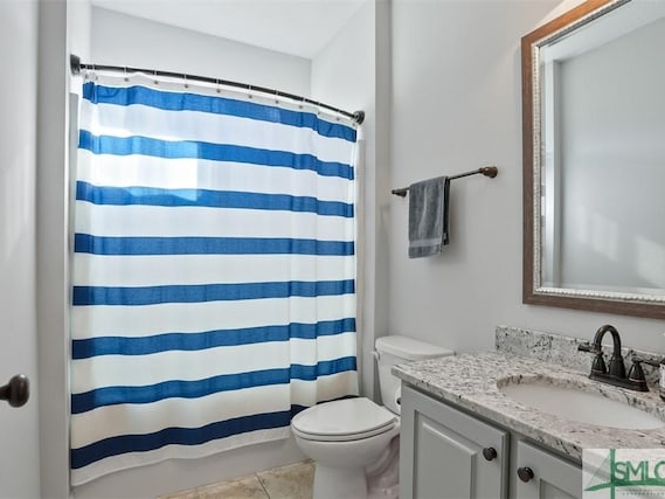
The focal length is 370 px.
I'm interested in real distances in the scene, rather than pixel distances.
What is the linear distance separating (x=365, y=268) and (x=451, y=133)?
0.91 metres

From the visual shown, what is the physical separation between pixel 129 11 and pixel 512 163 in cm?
245

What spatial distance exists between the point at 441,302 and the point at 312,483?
1.15 meters

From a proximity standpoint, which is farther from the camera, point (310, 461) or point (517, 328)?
point (310, 461)

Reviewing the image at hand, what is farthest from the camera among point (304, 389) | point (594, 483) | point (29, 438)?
point (304, 389)

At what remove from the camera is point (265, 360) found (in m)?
1.99

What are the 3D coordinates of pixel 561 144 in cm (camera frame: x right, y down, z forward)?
(79, -36, 130)

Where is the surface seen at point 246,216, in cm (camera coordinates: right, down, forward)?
(-45, -17, 195)

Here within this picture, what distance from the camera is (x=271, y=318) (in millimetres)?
2002

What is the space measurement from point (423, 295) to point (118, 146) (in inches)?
63.9

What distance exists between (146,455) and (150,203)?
1.18 metres

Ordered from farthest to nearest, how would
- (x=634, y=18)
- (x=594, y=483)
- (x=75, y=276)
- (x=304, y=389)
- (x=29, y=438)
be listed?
1. (x=304, y=389)
2. (x=75, y=276)
3. (x=29, y=438)
4. (x=634, y=18)
5. (x=594, y=483)

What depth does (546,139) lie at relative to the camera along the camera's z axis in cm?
133

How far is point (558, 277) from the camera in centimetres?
130

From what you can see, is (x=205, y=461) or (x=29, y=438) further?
(x=205, y=461)

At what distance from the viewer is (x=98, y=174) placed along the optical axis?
1.69 metres

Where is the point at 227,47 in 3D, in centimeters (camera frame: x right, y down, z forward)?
(-75, -144, 265)

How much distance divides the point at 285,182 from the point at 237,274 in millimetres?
557

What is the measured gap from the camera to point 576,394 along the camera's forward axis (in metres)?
1.08

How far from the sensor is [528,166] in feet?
4.49

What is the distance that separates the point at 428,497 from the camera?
43.0 inches

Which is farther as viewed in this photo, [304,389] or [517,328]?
[304,389]

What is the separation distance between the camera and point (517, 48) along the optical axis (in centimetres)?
144
